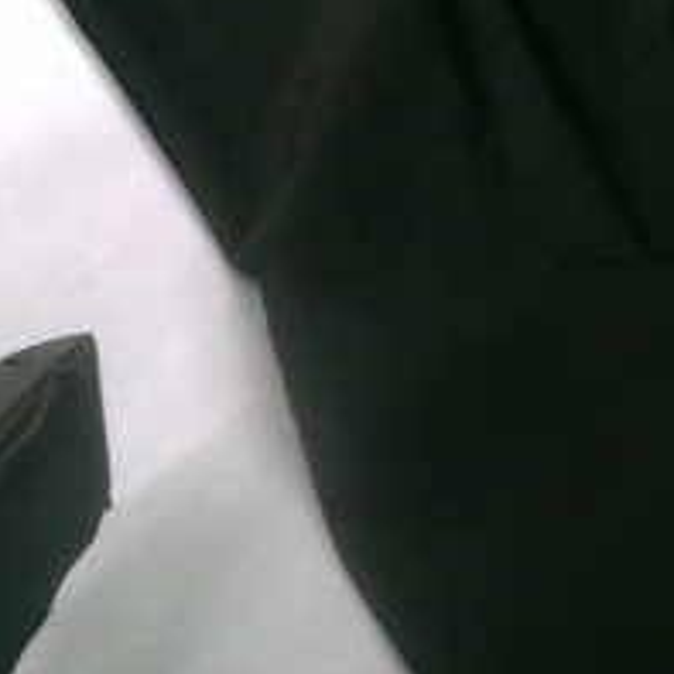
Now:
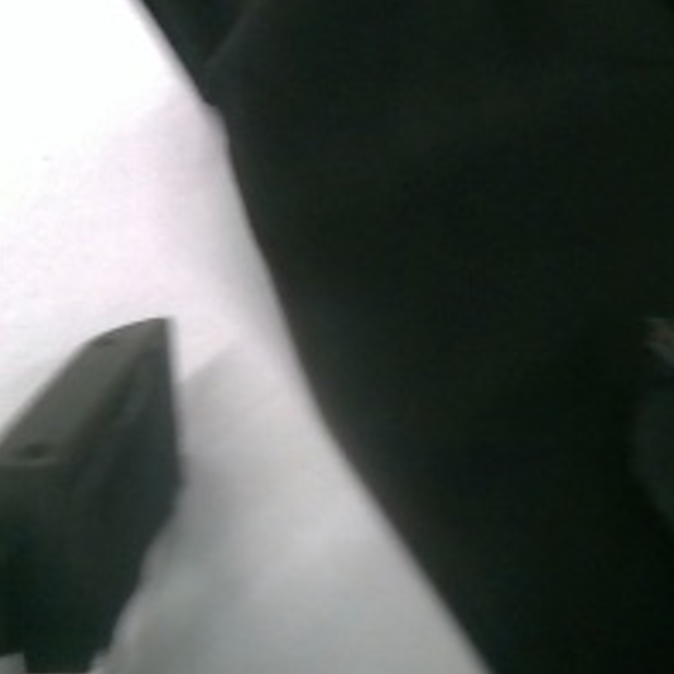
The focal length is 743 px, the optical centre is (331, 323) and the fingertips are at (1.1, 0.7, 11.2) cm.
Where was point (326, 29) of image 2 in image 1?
[339, 213]
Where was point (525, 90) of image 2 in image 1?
[498, 274]
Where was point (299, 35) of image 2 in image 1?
[317, 218]
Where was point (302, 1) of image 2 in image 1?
[320, 188]
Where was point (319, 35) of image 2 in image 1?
[334, 218]
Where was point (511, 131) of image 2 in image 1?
[489, 311]
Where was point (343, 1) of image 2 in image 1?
[353, 189]
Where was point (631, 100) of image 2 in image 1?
[580, 288]
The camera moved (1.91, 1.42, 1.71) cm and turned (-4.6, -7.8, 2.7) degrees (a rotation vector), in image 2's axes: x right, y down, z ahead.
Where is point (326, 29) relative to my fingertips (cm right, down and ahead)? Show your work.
Same point in image 1: (339, 213)
Lens distortion: small
Without the rotation = (339, 213) rotated by (4.6, 7.8, -2.7) degrees = (435, 147)
Parallax in y = 147 − 29 = 118 px
Pixels from centre = 147 − 323 = -176 px
Depth = (focal length × move down − pixels from centre × move ahead) ÷ parallax = (743 × 1.42 − (-176) × 1.71) ÷ 118 = (1055.06 − (-300.96)) ÷ 118 = 1356.02 ÷ 118 = 11.5 cm
Right of the camera = (x − centre x) × depth ÷ focal length = (326 − 331) × 11.5 ÷ 743 = -0.1 cm
Down from the camera = (y − centre y) × depth ÷ focal length = (29 − 323) × 11.5 ÷ 743 = -4.6 cm
Offset = (right, down, depth) − fingertips = (-0.1, -4.6, 11.5) − (1.1, 0.7, 11.2) = (-1.2, -5.3, 0.3) cm
Between the fingers? no
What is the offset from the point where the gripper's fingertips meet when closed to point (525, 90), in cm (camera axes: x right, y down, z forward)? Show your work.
Same point in image 1: (498, 274)
Lens distortion: small
Without the rotation = (498, 274) rotated by (4.6, 7.8, -2.7) degrees = (606, 200)
Parallax in y = 200 − 90 = 110 px
Pixels from centre = 200 − 323 = -123 px
Depth = (focal length × move down − pixels from centre × move ahead) ÷ parallax = (743 × 1.42 − (-123) × 1.71) ÷ 110 = (1055.06 − (-210.33)) ÷ 110 = 1265.39 ÷ 110 = 11.5 cm
Right of the camera = (x − centre x) × depth ÷ focal length = (525 − 331) × 11.5 ÷ 743 = 3.0 cm
Down from the camera = (y − centre y) × depth ÷ focal length = (90 − 323) × 11.5 ÷ 743 = -3.6 cm
Offset = (right, down, depth) − fingertips = (3.0, -3.6, 11.5) − (1.1, 0.7, 11.2) = (1.9, -4.3, 0.3) cm
Between the fingers? no
